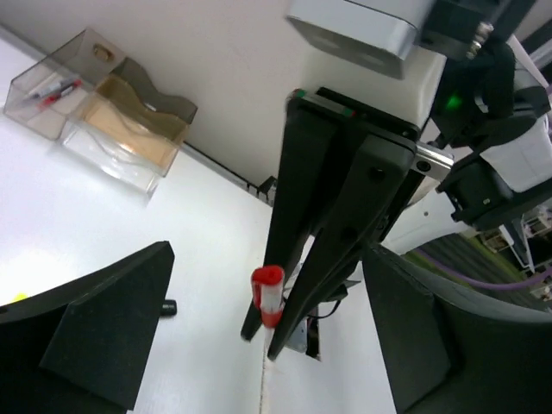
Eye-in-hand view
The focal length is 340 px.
Q1. I wonder if the containers @ <96, 103> is further away from the camera than the surface at <63, 203>. Format: JSON
A1. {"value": true}

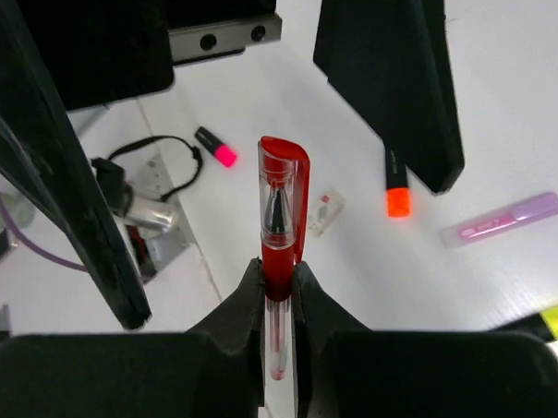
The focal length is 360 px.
Q2. I wonder if the pink highlighter @ <216, 149> is further away from the camera than the lilac marker @ <502, 220>. Format: JSON
A2. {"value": true}

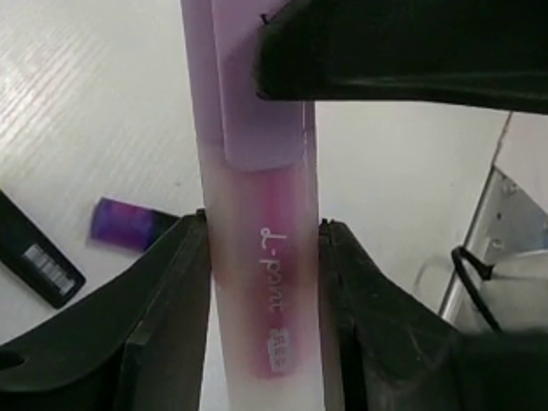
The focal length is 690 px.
Q3. I wonder if the surface at <501, 296> is further away from the camera than the surface at <349, 292>. Format: JSON
A3. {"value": true}

